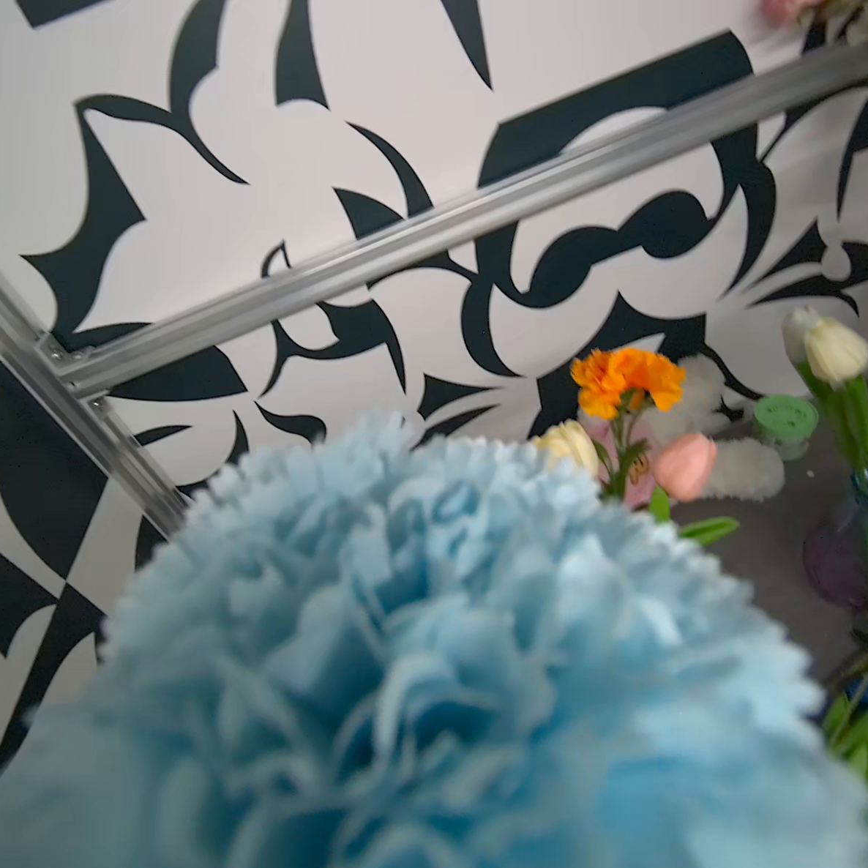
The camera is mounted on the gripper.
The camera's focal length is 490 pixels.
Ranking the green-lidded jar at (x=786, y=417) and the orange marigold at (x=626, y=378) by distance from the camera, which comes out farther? The green-lidded jar
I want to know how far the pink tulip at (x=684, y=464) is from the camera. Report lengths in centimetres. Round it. 31 centimetres
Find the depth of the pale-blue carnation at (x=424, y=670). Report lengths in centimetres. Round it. 5 centimetres
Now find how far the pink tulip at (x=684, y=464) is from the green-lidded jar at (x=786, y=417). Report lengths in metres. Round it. 0.43 metres
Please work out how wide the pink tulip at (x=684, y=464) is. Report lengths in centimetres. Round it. 4 centimetres
